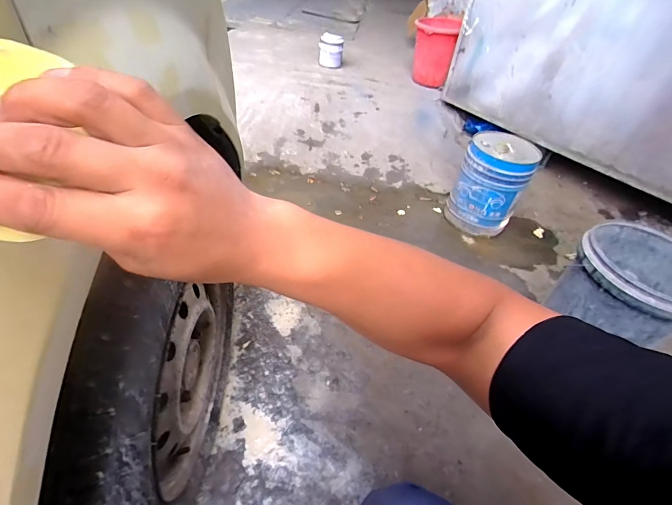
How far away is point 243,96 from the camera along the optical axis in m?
1.994

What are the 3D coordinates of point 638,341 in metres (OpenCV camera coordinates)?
(0.762, 0.223, 0.900)

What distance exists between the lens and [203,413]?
28.27 inches

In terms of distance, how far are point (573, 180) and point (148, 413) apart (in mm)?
2097

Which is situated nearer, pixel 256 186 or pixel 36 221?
pixel 36 221

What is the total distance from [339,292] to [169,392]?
385mm

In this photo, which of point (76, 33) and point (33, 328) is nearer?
point (33, 328)

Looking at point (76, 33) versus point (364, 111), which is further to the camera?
point (364, 111)

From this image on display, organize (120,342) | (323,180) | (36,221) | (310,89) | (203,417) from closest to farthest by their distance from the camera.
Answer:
1. (36,221)
2. (120,342)
3. (203,417)
4. (323,180)
5. (310,89)

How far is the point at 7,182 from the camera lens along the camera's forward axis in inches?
5.63

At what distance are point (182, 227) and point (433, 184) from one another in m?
1.723

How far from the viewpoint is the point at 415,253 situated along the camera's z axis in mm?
282

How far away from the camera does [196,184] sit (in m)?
0.172

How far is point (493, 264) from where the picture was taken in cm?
141.1

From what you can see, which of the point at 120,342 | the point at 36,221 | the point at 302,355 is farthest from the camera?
the point at 302,355

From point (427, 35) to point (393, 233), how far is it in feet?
4.791

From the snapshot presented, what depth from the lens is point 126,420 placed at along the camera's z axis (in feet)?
1.131

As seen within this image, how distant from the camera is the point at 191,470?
631 mm

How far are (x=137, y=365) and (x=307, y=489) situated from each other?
1.897ft

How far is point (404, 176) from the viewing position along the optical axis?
1.749 metres

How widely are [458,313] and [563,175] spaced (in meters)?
1.997

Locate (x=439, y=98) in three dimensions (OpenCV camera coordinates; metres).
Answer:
(0.639, -0.949, 2.205)

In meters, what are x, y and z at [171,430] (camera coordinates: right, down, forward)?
(-0.237, 0.255, 0.514)
